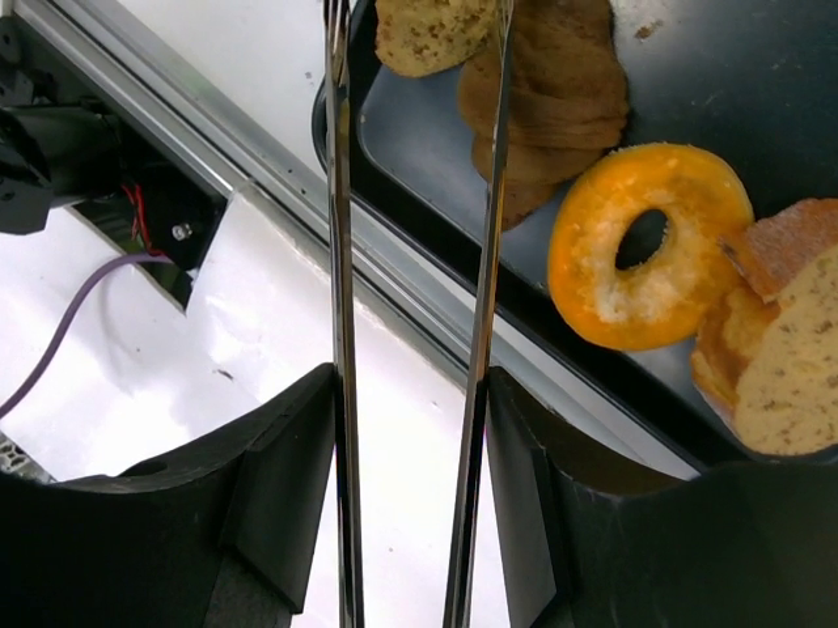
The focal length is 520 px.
can u tell if the bagel at (x=647, y=306) is left or right of gripper
Answer in a sentence.
Answer:
I'm going with right.
The bread slice at (x=775, y=247) within 0.09 m of the fingers' ends?
Answer:
Nope
Along the approach direction, how far must the gripper still advance to reach the bagel at (x=647, y=306)? Tell me briefly.
Answer:
0.069 m in the pointing direction.
